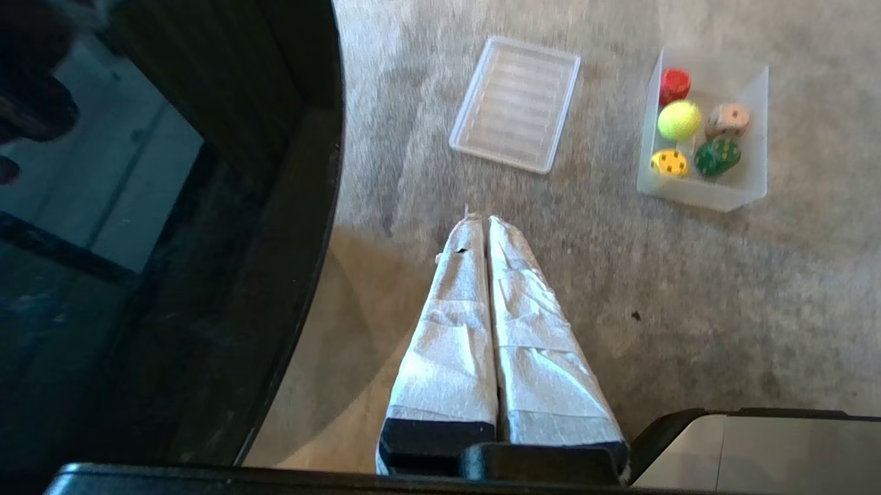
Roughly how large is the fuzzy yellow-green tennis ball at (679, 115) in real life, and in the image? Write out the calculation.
Real size: about 6.7 cm
Edge pixels: (679, 100), (679, 140)
Size in pixels = 140 - 100 = 40 px
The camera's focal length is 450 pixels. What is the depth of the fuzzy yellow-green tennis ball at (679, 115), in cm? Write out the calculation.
Depth = focal length * real size / size in pixels = 450 * 6.7 / 40 = 75.4 cm
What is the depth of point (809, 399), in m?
0.65
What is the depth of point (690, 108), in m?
0.75
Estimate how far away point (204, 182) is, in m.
0.28
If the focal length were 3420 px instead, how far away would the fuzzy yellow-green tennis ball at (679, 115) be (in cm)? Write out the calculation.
Depth = focal length * real size / size in pixels = 3420 * 6.7 / 40 = 572.9 cm
